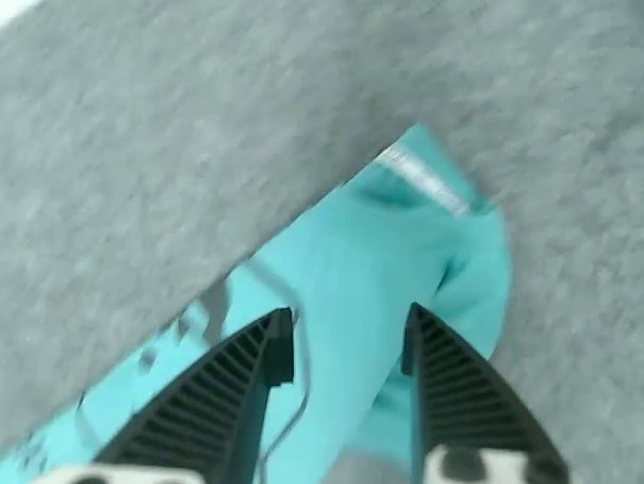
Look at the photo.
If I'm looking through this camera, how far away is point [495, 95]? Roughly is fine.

Relative to the camera, point [495, 95] sits at a depth of 26cm.

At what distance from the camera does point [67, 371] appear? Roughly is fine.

The z-distance from the camera to point [67, 371] is 27cm.

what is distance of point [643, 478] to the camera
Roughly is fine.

The estimated depth of point [643, 478] from the camera is 24cm.

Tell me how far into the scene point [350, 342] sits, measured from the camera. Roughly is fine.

From where the picture was taken, point [350, 342] is about 25cm away.

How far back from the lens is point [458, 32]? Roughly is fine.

The camera is separated from point [458, 32] by 27cm.

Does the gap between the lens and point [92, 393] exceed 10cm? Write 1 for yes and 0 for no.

1

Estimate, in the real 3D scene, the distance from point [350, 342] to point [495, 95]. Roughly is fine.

The actual distance between point [350, 342] and point [495, 95] is close to 15cm.

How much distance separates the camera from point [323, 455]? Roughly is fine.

The z-distance from the camera to point [323, 455] is 25cm.

